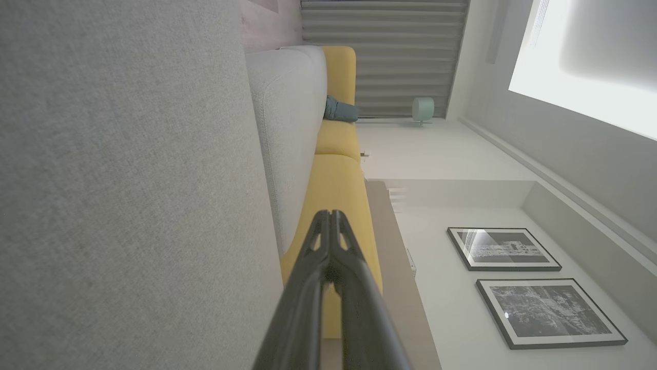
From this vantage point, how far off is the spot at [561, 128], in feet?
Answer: 6.9
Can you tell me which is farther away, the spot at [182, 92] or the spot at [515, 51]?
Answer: spot at [515, 51]
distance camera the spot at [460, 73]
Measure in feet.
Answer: 11.2
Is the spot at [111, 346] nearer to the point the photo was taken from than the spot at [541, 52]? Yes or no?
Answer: yes
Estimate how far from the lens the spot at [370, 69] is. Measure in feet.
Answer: 11.6
